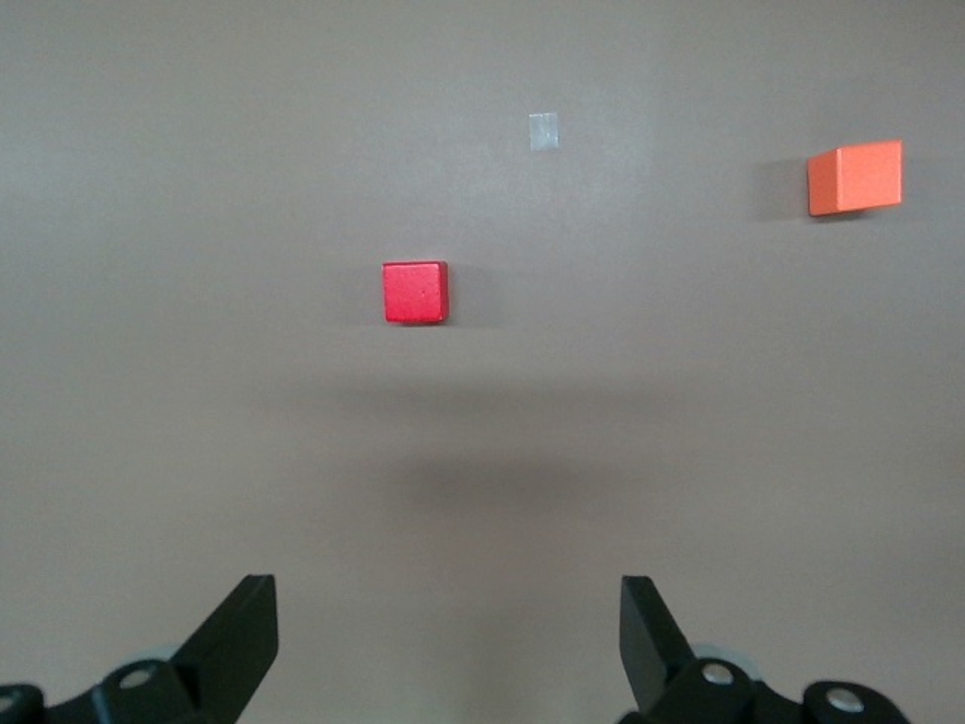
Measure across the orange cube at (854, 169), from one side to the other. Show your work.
Actual span ~ 5.0 cm
Opposite edges: (851, 145), (860, 209)
Apparent span = sqrt((860 - 851)**2 + (209 - 145)**2) = 65 px
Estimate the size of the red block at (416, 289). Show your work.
Actual span ~ 5.2 cm
Opposite edges: (416, 261), (416, 323)
Apparent span = 323 - 261 = 62 px
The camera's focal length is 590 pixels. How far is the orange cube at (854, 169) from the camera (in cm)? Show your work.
Distance from the camera = focal length * actual span / apparent span = 590 * 5.0 / 65 = 45.4 cm
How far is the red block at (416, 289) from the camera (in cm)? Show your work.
Distance from the camera = focal length * actual span / apparent span = 590 * 5.2 / 62 = 49.5 cm
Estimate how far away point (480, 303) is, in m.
0.533
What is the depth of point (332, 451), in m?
0.564
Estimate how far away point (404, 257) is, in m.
0.528
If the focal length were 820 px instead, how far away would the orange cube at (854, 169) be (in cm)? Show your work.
Distance from the camera = focal length * actual span / apparent span = 820 * 5.0 / 65 = 63.1 cm
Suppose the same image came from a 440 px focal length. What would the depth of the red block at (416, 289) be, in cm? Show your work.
Distance from the camera = focal length * actual span / apparent span = 440 * 5.2 / 62 = 36.9 cm
